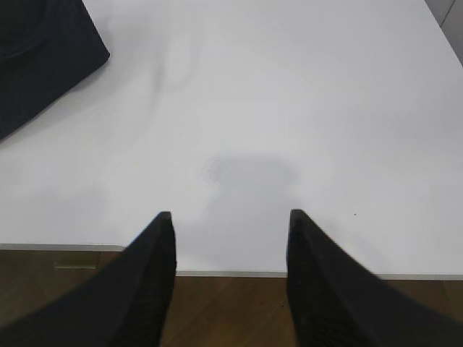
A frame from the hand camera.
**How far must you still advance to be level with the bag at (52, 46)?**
0.337 meters

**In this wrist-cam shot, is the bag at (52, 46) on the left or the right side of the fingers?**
left

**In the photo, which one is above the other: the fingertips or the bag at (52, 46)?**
the bag at (52, 46)

